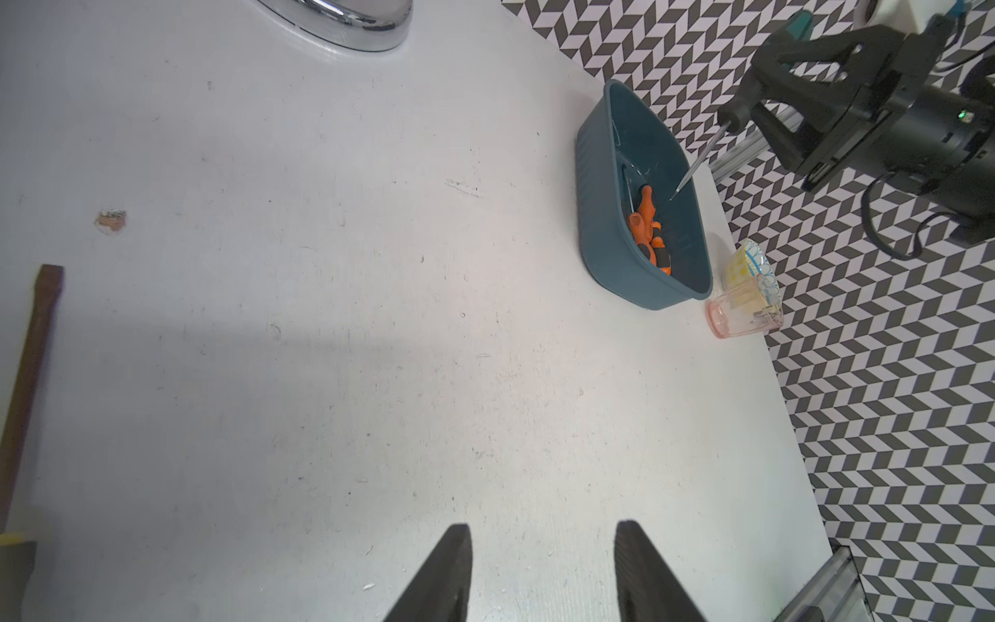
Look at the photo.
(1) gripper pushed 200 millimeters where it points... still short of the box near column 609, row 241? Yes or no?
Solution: Yes.
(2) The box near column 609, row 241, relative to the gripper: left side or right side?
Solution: Right.
